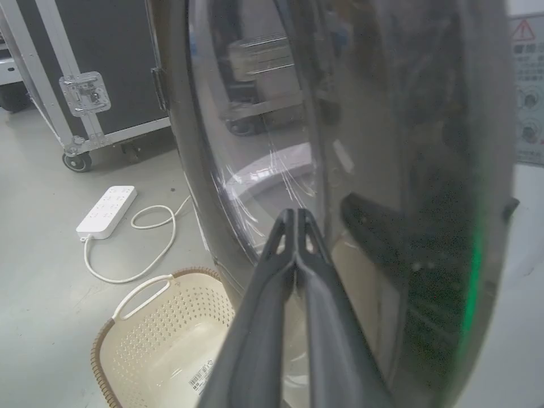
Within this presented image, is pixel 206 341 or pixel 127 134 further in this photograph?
pixel 127 134

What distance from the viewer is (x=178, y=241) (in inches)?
32.99

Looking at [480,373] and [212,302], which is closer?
[480,373]

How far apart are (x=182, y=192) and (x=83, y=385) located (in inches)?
25.30

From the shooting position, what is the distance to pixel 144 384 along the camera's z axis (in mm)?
526

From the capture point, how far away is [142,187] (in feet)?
3.538

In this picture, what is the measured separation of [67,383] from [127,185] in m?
0.715

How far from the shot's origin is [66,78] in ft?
2.865

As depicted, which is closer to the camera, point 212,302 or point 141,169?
point 212,302

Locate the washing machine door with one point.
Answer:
(357, 142)

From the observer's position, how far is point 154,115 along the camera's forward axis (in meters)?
1.122

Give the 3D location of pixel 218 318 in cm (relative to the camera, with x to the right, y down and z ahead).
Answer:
(-11.5, 24.9, 60.7)

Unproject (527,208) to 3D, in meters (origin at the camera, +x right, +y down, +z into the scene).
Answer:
(0.159, 0.003, 0.159)

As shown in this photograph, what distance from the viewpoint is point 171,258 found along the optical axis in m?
0.787

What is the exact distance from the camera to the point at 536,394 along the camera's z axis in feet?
0.595

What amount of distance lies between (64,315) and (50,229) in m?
0.378

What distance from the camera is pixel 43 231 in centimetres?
89.8

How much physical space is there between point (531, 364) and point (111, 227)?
0.977 metres
